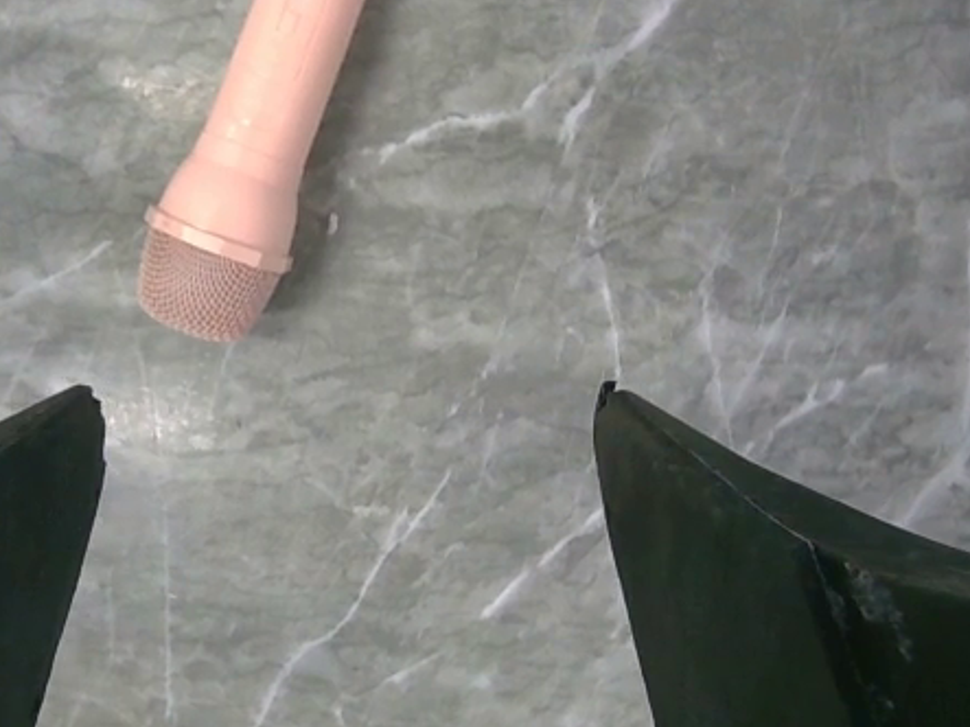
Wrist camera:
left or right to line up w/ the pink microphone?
Left
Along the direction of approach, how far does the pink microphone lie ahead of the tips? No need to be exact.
Approx. 11 cm
